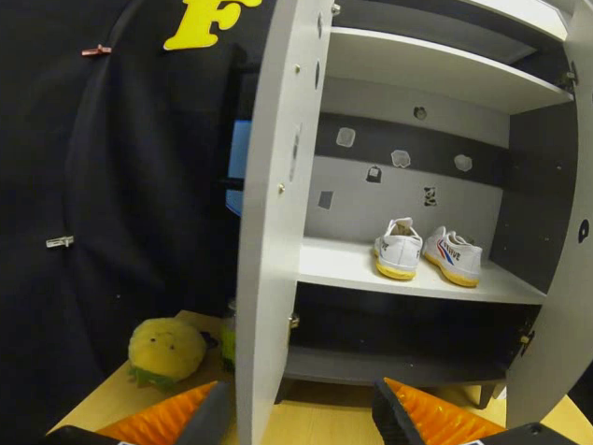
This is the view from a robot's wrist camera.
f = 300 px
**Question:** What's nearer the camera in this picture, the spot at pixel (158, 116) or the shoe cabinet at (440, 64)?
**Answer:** That's the shoe cabinet at (440, 64).

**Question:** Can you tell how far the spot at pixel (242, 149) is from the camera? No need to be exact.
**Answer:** About 74 centimetres from the camera.

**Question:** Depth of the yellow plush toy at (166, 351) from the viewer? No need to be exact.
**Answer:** 50 centimetres or so.

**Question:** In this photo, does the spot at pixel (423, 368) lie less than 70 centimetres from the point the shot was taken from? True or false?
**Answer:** True

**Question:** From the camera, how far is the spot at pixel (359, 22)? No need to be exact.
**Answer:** 56 centimetres.

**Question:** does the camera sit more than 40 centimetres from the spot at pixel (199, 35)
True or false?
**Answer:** True

